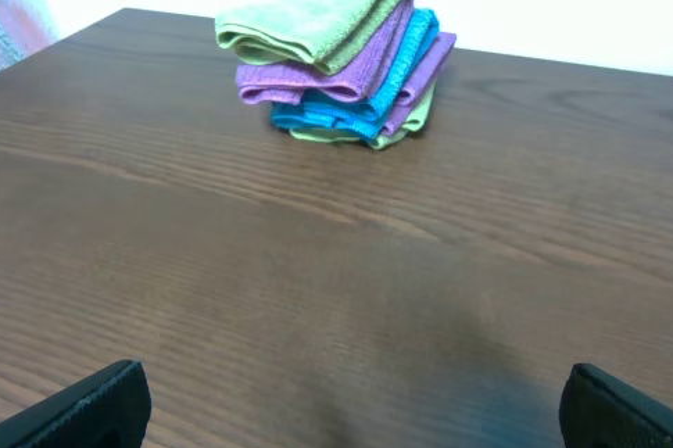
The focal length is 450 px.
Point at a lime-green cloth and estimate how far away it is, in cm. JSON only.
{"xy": [307, 20], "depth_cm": 31.9}
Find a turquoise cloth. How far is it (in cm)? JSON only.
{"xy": [322, 113], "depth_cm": 37.3}
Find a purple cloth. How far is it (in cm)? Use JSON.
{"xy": [269, 82], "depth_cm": 34.9}
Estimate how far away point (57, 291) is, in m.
0.284
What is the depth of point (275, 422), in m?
0.228
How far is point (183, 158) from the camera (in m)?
0.388
